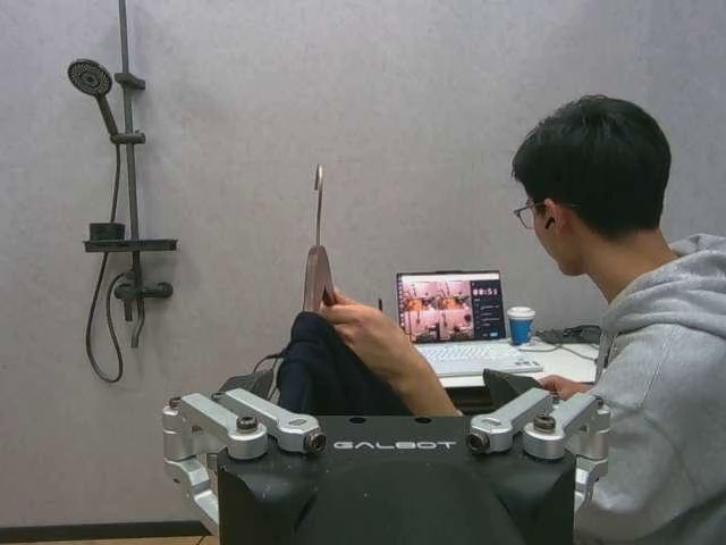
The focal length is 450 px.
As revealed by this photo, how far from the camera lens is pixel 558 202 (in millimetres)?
652

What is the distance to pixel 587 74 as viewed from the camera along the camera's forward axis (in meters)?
1.563

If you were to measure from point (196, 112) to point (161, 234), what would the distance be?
44.6cm

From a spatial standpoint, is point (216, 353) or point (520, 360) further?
point (216, 353)

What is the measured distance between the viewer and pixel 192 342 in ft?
5.313

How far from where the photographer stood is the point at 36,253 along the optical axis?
157.8 cm

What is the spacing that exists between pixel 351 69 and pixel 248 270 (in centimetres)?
79.5

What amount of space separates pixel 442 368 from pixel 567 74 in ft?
3.756

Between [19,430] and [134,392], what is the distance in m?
0.454

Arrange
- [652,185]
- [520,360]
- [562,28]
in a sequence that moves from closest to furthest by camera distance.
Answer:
[652,185] → [520,360] → [562,28]

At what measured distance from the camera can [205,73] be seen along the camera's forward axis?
1.539 metres

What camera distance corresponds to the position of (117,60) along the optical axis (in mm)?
1530

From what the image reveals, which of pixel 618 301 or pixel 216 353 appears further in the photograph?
pixel 216 353

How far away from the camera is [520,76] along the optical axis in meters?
1.561

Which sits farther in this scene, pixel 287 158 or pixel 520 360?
pixel 287 158

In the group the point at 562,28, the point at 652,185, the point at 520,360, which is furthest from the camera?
the point at 562,28

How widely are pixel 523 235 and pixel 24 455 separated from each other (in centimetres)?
201.6

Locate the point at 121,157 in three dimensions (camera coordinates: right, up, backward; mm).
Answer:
(-835, 415, -1547)

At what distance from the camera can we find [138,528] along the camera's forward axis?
5.476 ft

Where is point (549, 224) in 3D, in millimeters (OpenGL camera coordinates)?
(294, 79, -687)

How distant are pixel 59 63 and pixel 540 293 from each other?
188.9 cm

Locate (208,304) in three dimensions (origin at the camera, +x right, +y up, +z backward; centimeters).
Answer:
(-55.0, -10.7, -160.9)

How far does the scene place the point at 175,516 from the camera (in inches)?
65.95
